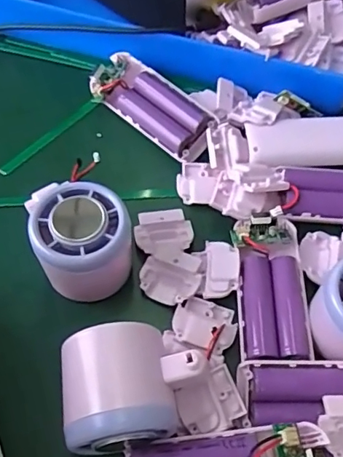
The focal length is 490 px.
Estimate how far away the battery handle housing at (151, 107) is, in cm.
36.7
